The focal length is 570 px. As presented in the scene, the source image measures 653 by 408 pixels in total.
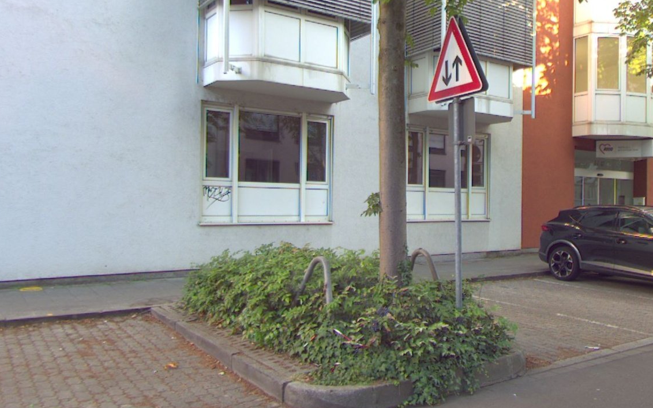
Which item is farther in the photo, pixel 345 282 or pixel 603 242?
pixel 603 242

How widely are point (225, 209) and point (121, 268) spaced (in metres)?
2.01

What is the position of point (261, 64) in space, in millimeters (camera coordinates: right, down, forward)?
(-1066, -2243, 9605)

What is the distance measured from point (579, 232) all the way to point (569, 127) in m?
6.51

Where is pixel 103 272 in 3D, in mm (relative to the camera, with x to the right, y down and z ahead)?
(-3555, 1051, 9510)

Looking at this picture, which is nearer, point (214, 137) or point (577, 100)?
point (214, 137)

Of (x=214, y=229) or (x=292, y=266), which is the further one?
(x=214, y=229)

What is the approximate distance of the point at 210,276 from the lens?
6.84 m

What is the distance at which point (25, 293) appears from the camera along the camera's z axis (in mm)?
8766

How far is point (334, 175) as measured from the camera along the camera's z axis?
38.6ft

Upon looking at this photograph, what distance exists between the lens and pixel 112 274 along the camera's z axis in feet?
31.5

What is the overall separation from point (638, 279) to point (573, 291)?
260cm

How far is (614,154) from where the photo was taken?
55.5ft

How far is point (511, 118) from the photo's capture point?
14.6m

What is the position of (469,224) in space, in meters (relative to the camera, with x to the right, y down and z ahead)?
(3.57, 0.48, 13.87)

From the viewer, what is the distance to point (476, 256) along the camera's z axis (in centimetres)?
1331

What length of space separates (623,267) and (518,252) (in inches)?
174

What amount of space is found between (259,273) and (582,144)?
47.8ft

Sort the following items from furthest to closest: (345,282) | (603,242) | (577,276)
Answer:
(577,276) → (603,242) → (345,282)

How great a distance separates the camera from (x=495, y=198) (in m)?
14.3

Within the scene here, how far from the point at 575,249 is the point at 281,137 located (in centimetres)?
749

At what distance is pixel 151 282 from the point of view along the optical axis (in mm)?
9314

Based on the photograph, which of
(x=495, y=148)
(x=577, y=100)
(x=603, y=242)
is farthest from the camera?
(x=577, y=100)
